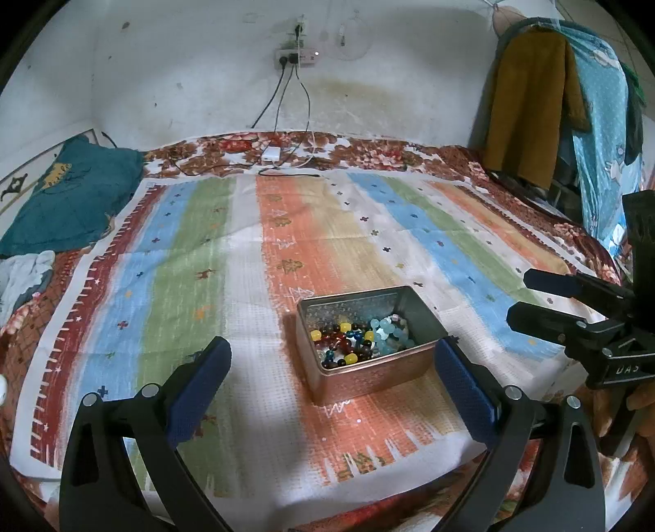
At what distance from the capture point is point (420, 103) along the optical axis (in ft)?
3.447

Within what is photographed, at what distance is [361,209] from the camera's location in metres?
0.611

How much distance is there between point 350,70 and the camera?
87.8 centimetres

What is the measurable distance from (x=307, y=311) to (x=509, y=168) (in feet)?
4.640

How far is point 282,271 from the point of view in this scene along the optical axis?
39.7 centimetres

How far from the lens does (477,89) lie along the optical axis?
1.028 metres

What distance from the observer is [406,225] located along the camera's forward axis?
56.1cm

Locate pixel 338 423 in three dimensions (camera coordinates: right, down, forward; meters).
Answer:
(0.006, 0.149, 0.213)

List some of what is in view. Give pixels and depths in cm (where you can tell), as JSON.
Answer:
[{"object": "pale blue bead bracelet", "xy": [388, 331]}, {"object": "teal pillow", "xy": [70, 197]}, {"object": "power strip", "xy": [296, 56], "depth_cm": 74.4}, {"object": "striped cloth", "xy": [196, 262], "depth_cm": 37.8}, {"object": "floral bedcover", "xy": [368, 149], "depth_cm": 102.6}]

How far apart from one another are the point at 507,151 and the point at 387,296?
4.361 feet

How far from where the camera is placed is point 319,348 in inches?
11.24

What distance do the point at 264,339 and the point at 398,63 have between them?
4.312 feet

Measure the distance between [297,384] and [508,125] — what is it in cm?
149.2

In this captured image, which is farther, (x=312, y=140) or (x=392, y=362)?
(x=312, y=140)

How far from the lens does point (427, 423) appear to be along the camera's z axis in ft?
0.681

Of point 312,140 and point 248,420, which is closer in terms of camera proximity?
point 248,420

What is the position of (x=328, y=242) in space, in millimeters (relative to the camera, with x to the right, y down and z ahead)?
(-7, -54, 477)

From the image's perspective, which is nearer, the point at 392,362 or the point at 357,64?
the point at 392,362
